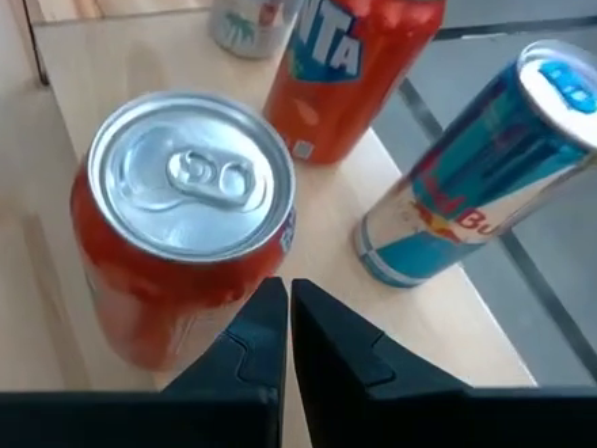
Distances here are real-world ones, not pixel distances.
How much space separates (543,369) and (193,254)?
153.2 centimetres

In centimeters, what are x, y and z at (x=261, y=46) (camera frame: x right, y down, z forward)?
(-2.7, -12.3, 30.6)

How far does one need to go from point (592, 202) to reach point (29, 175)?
79.33 inches

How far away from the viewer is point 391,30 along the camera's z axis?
0.198 m

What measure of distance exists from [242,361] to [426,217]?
16.1cm

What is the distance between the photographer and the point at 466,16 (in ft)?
7.216

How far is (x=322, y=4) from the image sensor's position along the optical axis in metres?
0.203

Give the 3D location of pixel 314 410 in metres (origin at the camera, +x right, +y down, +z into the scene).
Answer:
(0.003, 0.036, 0.085)

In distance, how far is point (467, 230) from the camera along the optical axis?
7.93 inches

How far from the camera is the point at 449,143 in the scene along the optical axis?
196 millimetres

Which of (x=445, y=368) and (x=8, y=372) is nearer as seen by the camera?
(x=8, y=372)

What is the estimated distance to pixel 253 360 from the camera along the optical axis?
0.065 meters

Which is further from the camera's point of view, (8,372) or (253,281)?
(8,372)

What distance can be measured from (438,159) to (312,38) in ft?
0.276

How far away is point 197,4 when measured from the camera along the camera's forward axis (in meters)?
0.394

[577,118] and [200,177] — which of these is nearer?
[200,177]

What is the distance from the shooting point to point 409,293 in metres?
0.266

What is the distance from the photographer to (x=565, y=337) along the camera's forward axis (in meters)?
1.454

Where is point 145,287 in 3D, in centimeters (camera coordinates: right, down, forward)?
(-3.8, 1.6, 10.6)

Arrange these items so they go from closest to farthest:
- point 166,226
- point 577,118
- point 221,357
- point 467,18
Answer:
point 221,357 → point 166,226 → point 577,118 → point 467,18

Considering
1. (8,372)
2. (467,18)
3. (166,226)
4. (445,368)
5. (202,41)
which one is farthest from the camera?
(467,18)

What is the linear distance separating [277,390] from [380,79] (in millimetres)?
192

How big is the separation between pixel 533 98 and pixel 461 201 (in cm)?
4.9
